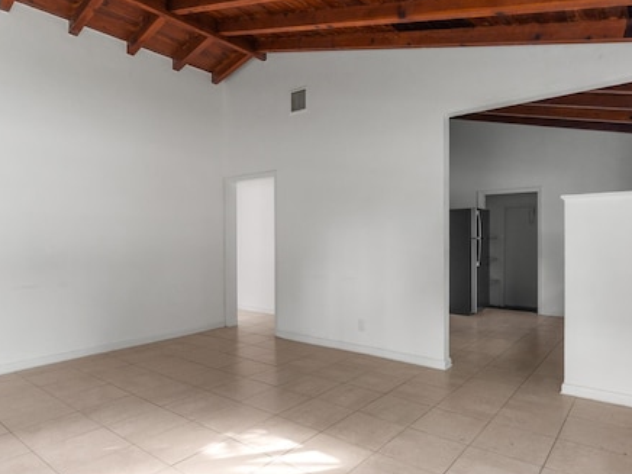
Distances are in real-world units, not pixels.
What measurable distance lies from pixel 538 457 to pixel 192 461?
2091 mm

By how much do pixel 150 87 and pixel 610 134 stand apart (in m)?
6.61

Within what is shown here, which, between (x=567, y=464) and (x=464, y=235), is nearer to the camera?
(x=567, y=464)

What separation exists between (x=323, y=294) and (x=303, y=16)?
298cm

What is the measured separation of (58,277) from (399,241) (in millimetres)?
3674

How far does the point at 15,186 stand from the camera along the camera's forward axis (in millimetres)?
4526

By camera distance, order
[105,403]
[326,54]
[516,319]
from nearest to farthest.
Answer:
[105,403], [326,54], [516,319]

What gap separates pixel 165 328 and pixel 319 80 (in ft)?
12.1

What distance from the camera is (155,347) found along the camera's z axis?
5393 millimetres

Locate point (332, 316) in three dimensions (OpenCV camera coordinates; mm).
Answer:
(202, 944, 5163)

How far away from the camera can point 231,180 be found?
6380 millimetres

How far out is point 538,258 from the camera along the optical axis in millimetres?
6972

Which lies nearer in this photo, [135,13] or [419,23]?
[419,23]

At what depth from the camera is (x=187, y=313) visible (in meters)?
6.01

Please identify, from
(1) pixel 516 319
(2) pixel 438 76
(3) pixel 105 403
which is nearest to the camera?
(3) pixel 105 403

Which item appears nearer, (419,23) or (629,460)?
(629,460)

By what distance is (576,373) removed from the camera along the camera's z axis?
139 inches

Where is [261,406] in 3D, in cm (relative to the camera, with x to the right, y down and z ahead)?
(-43, 135, 348)

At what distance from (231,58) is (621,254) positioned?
5.15m

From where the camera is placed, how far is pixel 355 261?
4954 millimetres

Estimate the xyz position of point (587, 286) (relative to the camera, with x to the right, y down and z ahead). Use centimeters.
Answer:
(221, 40, 347)

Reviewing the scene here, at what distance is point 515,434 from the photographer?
2.89 meters

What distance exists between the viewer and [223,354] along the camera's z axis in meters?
5.03
